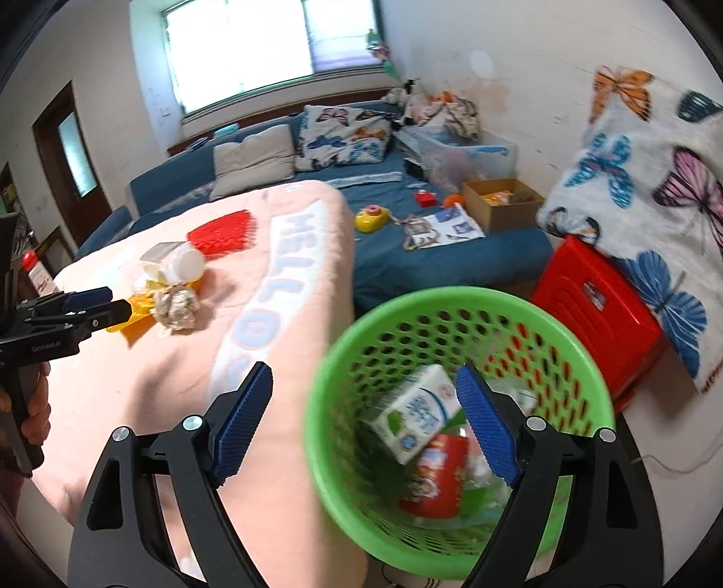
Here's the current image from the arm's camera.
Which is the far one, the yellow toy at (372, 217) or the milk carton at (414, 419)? yellow toy
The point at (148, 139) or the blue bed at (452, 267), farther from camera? point at (148, 139)
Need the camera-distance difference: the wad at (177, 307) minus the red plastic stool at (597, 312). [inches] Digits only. -3.5
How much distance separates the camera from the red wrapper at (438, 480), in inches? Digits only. 9.6
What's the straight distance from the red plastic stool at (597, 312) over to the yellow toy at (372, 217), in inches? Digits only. 30.2
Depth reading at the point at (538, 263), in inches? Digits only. 31.0
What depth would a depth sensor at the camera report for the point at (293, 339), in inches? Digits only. 10.3
